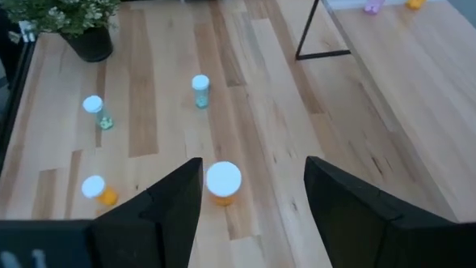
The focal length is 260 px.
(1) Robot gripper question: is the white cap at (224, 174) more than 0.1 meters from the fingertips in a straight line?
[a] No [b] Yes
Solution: b
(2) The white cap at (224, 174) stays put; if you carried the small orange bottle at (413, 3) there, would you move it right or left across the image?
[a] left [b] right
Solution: a
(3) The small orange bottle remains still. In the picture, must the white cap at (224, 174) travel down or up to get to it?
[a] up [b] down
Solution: a
